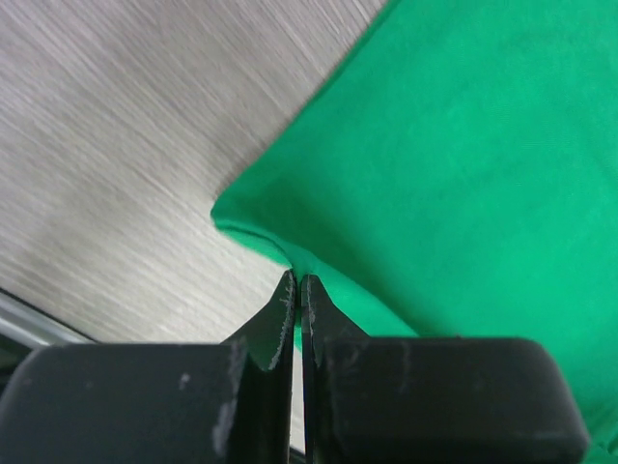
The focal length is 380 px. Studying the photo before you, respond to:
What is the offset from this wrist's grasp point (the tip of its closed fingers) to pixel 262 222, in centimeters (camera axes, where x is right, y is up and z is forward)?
(-2.7, 2.5, 9.6)

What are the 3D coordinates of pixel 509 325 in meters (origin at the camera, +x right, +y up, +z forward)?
(0.176, -0.080, 0.332)

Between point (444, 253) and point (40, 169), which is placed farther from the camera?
point (444, 253)

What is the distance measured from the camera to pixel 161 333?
0.891 ft

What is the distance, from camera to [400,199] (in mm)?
255

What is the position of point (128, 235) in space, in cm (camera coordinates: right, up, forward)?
(-11.2, -0.1, 23.3)

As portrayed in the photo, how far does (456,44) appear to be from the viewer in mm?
215

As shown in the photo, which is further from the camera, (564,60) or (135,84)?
(564,60)

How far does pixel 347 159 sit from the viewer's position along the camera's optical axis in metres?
0.236

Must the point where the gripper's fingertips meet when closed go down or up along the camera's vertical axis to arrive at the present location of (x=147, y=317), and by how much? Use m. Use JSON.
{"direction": "down", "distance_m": 0.040}

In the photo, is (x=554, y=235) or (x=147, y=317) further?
(x=554, y=235)

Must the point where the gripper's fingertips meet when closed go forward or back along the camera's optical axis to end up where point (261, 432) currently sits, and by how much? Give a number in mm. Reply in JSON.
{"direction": "back", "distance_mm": 98}

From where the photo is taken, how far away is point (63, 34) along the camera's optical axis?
7.12 inches

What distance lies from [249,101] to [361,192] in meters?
0.090

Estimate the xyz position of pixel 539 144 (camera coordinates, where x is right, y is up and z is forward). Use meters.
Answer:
(0.156, 0.061, 0.255)

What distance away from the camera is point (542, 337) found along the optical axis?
0.350m

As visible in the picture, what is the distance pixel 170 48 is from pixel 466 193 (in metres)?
0.205

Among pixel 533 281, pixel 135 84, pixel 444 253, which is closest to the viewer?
pixel 135 84

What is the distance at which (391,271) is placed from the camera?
0.281 meters

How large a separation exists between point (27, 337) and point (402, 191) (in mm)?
269

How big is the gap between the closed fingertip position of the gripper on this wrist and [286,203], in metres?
0.101

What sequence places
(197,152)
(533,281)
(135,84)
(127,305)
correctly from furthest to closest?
(533,281)
(127,305)
(197,152)
(135,84)

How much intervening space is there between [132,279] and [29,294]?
0.064 m

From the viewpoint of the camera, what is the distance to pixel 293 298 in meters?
0.115

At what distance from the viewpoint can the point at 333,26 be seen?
0.201 meters

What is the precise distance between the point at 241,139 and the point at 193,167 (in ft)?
0.108

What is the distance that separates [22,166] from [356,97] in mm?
189
